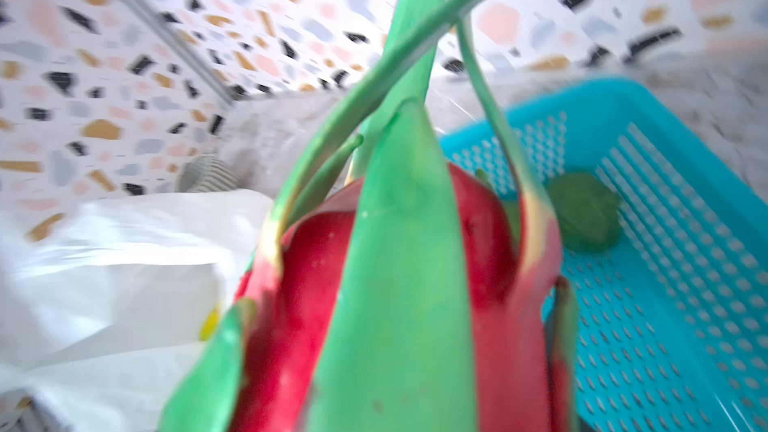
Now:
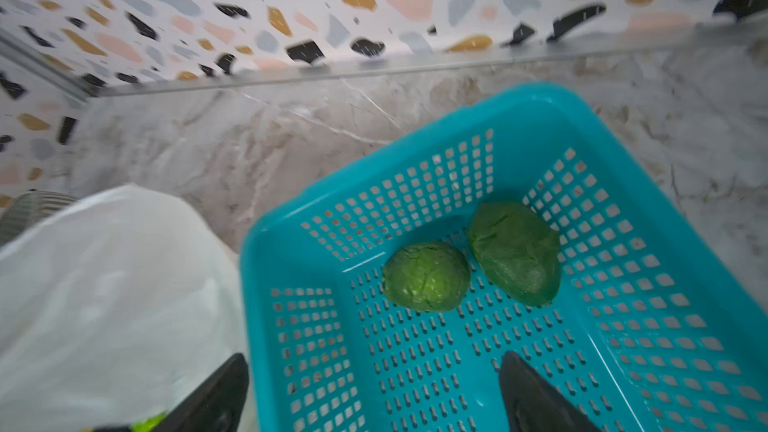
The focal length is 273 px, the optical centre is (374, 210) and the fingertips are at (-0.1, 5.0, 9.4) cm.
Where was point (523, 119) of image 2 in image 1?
[593, 104]
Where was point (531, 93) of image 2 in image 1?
[599, 84]
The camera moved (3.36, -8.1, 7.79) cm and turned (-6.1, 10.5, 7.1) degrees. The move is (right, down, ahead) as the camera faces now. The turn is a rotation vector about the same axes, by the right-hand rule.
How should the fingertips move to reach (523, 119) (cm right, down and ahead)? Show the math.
In image 1: (593, 104)
Lens distortion: small
Corrected for the turn = (593, 104) rotated by (6.1, -10.5, -7.1) degrees = (514, 62)
Disparity in y = 62 − 119 = -57 px
Pixels from centre = 62 − 210 = -148 px
Depth = (focal length × move down − pixels from centre × move ahead) ÷ disparity = (273 × (-8.1) − (-148) × 7.79) ÷ (-57) = (-2211.3 − (-1152.92)) ÷ (-57) = -1058.38 ÷ (-57) = 18.6 cm
Right of the camera ≈ 10.2 cm
Down from the camera ≈ -5.9 cm
From the fingertips = (right, down, depth) − fingertips = (10.2, -5.9, 18.6) − (-0.1, 5.0, 9.4) = (10.3, -10.9, 9.2) cm
Between the fingers? no
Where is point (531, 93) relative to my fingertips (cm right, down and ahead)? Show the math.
In image 1: (599, 84)
Lens distortion: small
Corrected for the turn = (599, 84) rotated by (6.1, -10.5, -7.1) degrees = (518, 42)
Disparity in y = 42 − 93 = -51 px
Pixels from centre = 42 − 210 = -168 px
Depth = (focal length × move down − pixels from centre × move ahead) ÷ disparity = (273 × (-8.1) − (-168) × 7.79) ÷ (-51) = (-2211.3 − (-1308.72)) ÷ (-51) = -902.58 ÷ (-51) = 17.7 cm
Right of the camera ≈ 10.2 cm
Down from the camera ≈ -7.1 cm
From the fingertips = (right, down, depth) − fingertips = (10.2, -7.1, 17.7) − (-0.1, 5.0, 9.4) = (10.3, -12.1, 8.3) cm
Between the fingers? no
